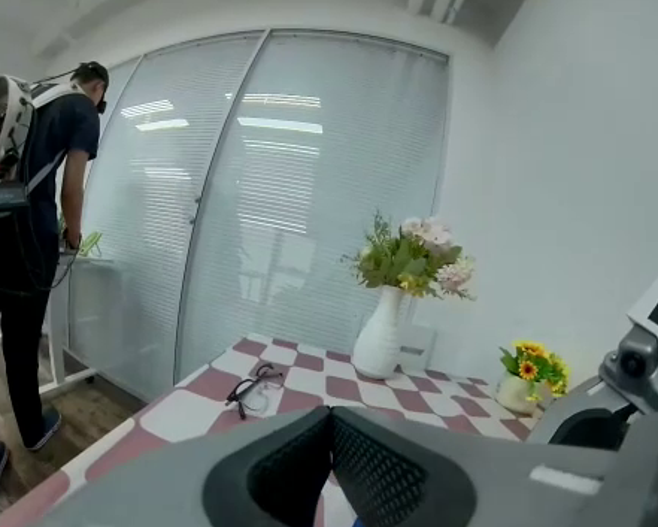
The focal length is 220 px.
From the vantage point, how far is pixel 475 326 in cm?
80.5

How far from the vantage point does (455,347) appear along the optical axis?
0.842m

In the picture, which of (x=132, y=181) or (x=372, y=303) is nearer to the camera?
(x=372, y=303)

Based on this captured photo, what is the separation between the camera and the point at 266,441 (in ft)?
0.208

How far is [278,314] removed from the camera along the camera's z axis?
0.978 m

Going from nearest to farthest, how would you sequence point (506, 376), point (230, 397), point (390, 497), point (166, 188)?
point (390, 497), point (230, 397), point (506, 376), point (166, 188)

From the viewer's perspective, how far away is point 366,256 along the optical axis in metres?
0.483

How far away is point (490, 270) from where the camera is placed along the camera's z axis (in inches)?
32.25

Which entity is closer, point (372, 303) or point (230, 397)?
point (230, 397)

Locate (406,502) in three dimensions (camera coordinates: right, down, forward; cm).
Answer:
(2.5, 7.3, 4.4)

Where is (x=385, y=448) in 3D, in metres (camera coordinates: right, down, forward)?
(0.020, 0.062, 0.059)

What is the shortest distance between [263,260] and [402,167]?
765 mm

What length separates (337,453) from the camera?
0.082 m

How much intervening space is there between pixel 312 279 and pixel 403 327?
44.5 centimetres

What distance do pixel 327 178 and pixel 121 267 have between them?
1.244 meters

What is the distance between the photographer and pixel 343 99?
41.19 inches

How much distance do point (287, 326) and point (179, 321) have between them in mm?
573

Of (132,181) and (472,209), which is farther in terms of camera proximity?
(132,181)

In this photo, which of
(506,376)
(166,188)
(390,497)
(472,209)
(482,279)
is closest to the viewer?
(390,497)

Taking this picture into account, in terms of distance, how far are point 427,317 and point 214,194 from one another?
3.768 ft

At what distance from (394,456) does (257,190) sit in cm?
111.2

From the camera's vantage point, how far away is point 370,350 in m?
0.445

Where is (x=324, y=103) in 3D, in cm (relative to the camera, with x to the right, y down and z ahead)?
(-2.3, -81.4, 104.8)
